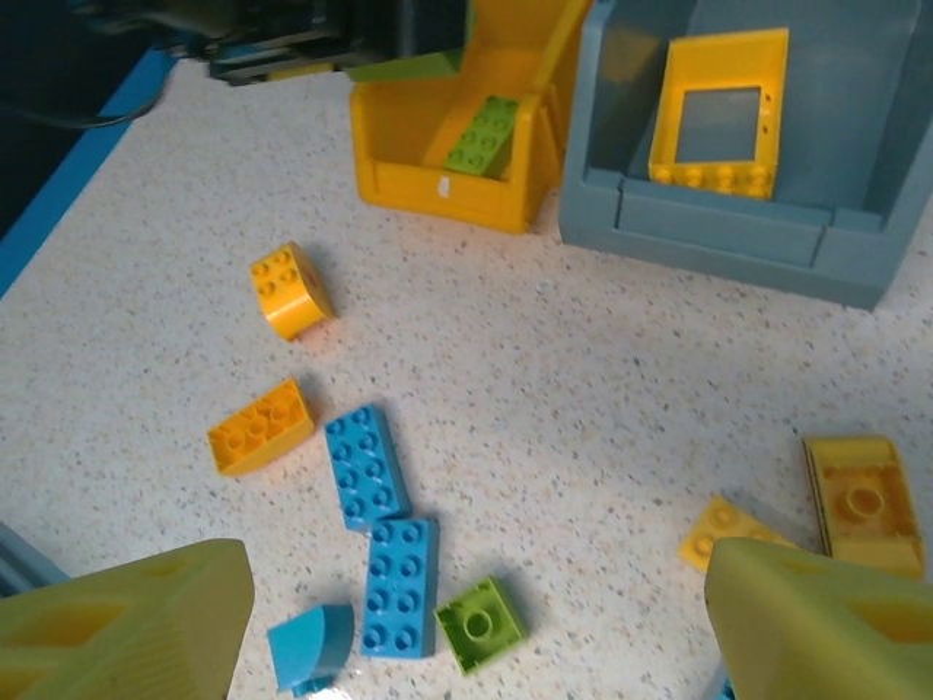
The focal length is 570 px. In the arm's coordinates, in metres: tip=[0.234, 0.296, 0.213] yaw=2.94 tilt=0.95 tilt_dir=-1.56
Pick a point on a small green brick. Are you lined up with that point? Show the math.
Small green brick: pixel (481, 624)
Where the gripper would land if lowered vertically: (598, 612)
Gap right in the picture ≈ -0.052 m
Gap up in the picture ≈ -0.005 m
Picture right, in the arm's axes = (cos(yaw), sin(yaw)) = (cos(2.94), sin(2.94)) = (-0.980, 0.200)
Picture up, in the arm's axes = (-sin(yaw), cos(yaw)) = (-0.200, -0.980)
Move = gap right × picture right + gap up × picture up = -0.052 × (-0.980, 0.200) + (-0.005) × (-0.200, -0.980) = (0.052, -0.005) m
Target = tip + move = (0.234, 0.296) + (0.052, -0.005) = (0.286, 0.291) m
Distance to move = √(0.052² + (-0.005)²) = 0.052 m
Lined up (within 0.02 m)? 0.052 ≥ 0.02, so no
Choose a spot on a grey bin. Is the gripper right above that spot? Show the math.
Grey bin: pixel (729, 234)
Where the gripper would land if lowered vertically: (598, 612)
Gap right in the picture ≈ 0.082 m
Gap up in the picture ≈ 0.159 m
Picture right, in the arm's axes = (cos(yaw), sin(yaw)) = (cos(2.94), sin(2.94)) = (-0.980, 0.200)
Picture up, in the arm's axes = (-sin(yaw), cos(yaw)) = (-0.200, -0.980)
Move = gap right × picture right + gap up × picture up = 0.082 × (-0.980, 0.200) + 0.159 × (-0.200, -0.980) = (-0.112, -0.139) m
Target = tip + move = (0.234, 0.296) + (-0.112, -0.139) = (0.122, 0.157) m
Distance to move = √((-0.112)² + (-0.139)²) = 0.179 m
Lined up (within 0.02 m)? 0.179 ≥ 0.02, so no
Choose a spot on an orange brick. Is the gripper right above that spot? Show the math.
Orange brick: pixel (263, 426)
Where the gripper would land if lowered vertically: (598, 612)
Gap right in the picture ≈ -0.187 m
Gap up in the picture ≈ 0.104 m
Picture right, in the arm's axes = (cos(yaw), sin(yaw)) = (cos(2.94), sin(2.94)) = (-0.980, 0.200)
Picture up, in the arm's axes = (-sin(yaw), cos(yaw)) = (-0.200, -0.980)
Move = gap right × picture right + gap up × picture up = -0.187 × (-0.980, 0.200) + 0.104 × (-0.200, -0.980) = (0.162, -0.139) m
Target = tip + move = (0.234, 0.296) + (0.162, -0.139) = (0.396, 0.157) m
Distance to move = √(0.162² + (-0.139)²) = 0.213 m
Lined up (within 0.02 m)? 0.213 ≥ 0.02, so no
